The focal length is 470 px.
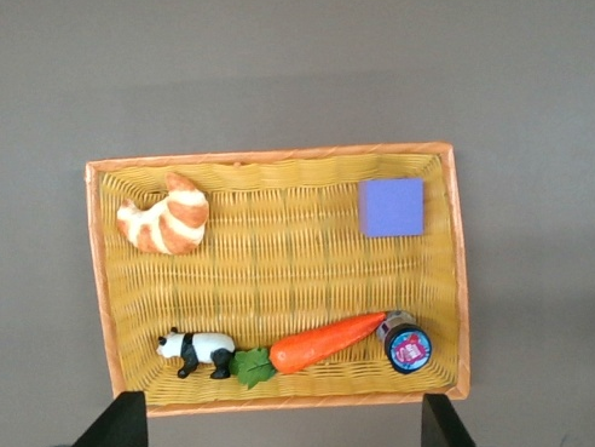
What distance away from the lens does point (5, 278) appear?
0.573 meters

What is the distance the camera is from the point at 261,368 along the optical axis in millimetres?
535

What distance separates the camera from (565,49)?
1.824 ft

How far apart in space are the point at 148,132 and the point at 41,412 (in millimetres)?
369

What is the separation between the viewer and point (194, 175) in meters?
0.529

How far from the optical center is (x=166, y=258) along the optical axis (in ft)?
1.844

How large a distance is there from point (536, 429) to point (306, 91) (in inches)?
19.99

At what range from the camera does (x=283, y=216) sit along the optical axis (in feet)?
1.842

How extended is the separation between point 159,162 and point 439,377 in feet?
1.283

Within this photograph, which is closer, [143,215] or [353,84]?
[143,215]

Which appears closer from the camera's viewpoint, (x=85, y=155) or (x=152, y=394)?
(x=152, y=394)

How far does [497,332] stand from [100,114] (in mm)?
548

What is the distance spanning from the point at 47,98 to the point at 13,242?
17.7 cm

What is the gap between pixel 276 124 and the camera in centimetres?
56.3

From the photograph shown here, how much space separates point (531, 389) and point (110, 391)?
52.4 centimetres

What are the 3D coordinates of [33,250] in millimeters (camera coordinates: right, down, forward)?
(-318, 33, 572)

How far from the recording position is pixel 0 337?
575mm

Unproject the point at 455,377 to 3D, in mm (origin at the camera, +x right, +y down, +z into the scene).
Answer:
(175, 171, 506)

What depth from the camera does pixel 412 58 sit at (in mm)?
559

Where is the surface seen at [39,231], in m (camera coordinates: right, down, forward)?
(-0.310, 0.011, 0.571)

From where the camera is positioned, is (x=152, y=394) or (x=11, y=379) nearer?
(x=152, y=394)
